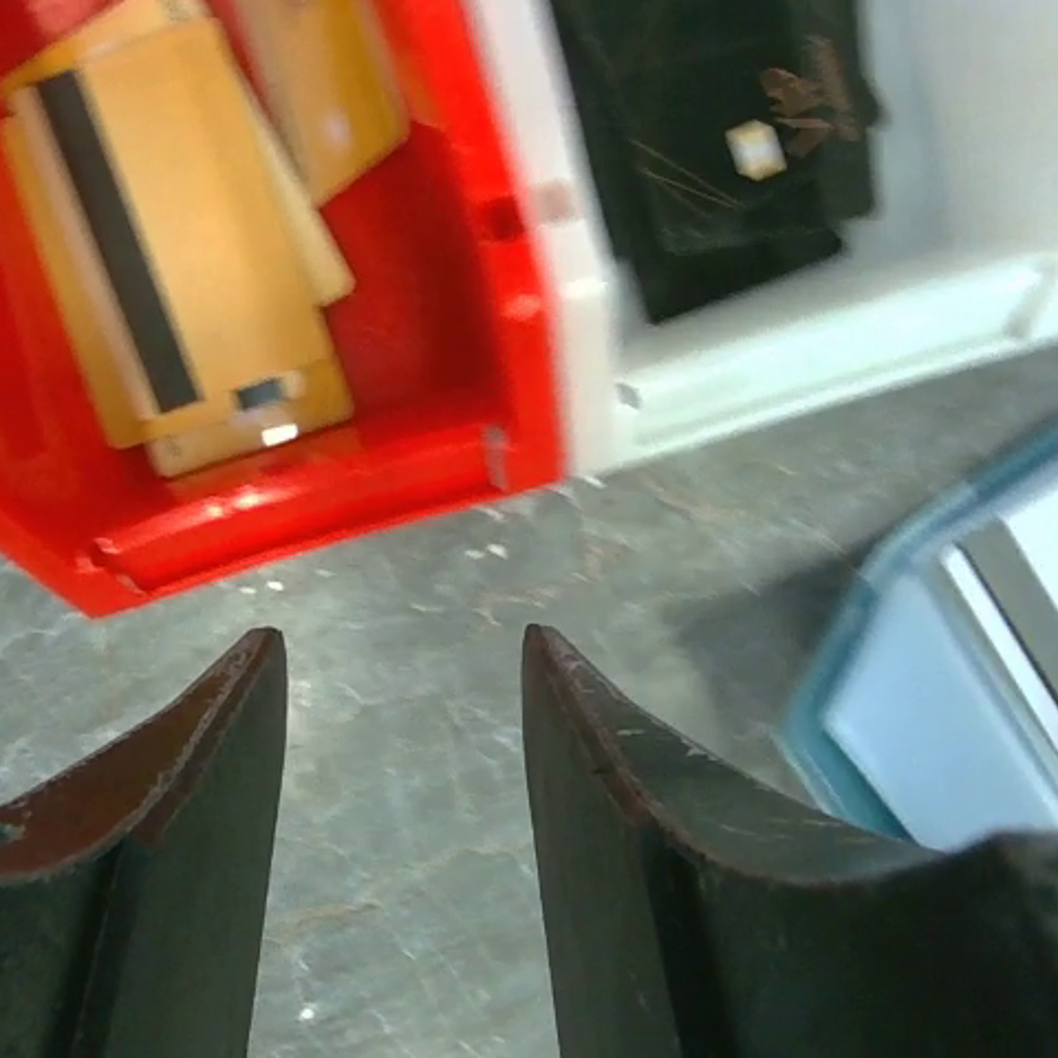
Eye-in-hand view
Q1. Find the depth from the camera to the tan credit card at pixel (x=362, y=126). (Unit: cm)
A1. 22.5 cm

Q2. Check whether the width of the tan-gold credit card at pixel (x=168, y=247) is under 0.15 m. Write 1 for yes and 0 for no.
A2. 1

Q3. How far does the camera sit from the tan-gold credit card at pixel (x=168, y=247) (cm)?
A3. 23.6 cm

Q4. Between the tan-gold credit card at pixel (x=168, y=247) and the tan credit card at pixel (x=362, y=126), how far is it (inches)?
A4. 2.2 in

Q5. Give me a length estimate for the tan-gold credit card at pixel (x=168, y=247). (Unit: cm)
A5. 9.2 cm

